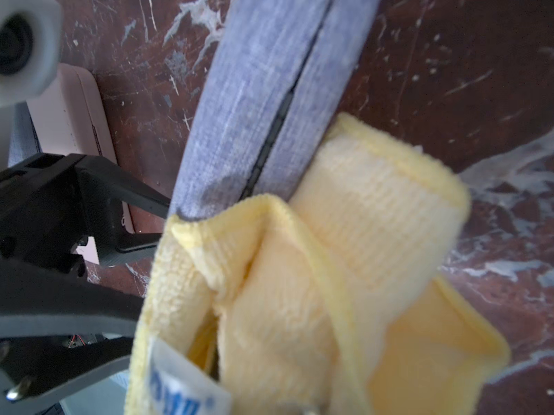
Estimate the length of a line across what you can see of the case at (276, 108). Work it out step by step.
Real size ≈ 3.3 cm
Opposite edges: (204, 84), (328, 125)
Size in pixels = √((328 − 204)² + (125 − 84)²) = 131 px
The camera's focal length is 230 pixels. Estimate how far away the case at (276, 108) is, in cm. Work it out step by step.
Distance = focal length × real size / size in pixels = 230 × 3.3 / 131 = 5.8 cm
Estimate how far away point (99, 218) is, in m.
0.144
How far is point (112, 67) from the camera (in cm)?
18.1
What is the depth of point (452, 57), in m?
0.091
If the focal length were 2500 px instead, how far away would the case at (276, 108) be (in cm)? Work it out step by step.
Distance = focal length × real size / size in pixels = 2500 × 3.3 / 131 = 63.0 cm
